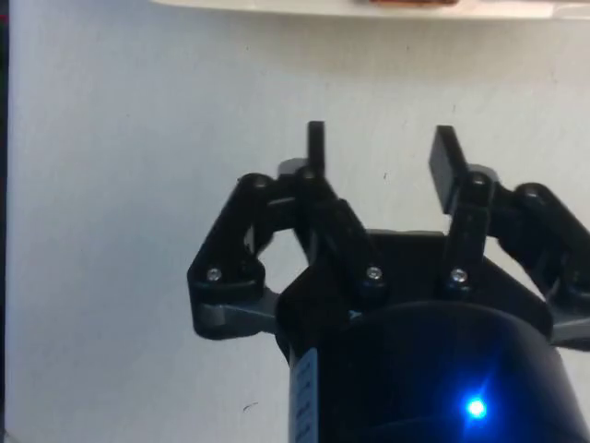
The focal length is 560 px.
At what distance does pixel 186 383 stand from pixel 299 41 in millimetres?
314

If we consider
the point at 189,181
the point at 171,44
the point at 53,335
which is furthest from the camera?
the point at 53,335

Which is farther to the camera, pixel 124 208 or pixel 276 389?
pixel 276 389

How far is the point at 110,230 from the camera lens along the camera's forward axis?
1.516 feet

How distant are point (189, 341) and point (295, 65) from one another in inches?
10.02

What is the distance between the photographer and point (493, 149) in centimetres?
43.8

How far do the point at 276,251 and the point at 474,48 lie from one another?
0.217 metres

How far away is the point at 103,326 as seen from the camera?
49.4 cm

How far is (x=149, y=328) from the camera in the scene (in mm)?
494

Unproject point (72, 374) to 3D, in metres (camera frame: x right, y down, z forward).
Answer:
(-0.203, 0.129, 0.511)

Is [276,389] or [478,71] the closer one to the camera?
[478,71]

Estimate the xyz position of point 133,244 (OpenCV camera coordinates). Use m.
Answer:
(-0.136, 0.011, 0.467)

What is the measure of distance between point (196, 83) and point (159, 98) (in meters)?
0.030

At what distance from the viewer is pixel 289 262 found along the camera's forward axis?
472mm

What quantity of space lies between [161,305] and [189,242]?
6.5 cm

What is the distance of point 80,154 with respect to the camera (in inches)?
17.34

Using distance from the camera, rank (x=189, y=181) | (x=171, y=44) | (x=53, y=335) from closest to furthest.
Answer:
(x=171, y=44) < (x=189, y=181) < (x=53, y=335)

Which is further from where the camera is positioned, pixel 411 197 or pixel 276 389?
pixel 276 389

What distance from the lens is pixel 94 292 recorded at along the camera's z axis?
1.581ft

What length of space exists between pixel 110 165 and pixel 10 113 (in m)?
0.082

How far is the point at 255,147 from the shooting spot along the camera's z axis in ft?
1.436

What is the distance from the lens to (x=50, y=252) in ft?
1.539

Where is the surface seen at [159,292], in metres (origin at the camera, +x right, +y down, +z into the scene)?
(-0.118, 0.052, 0.482)
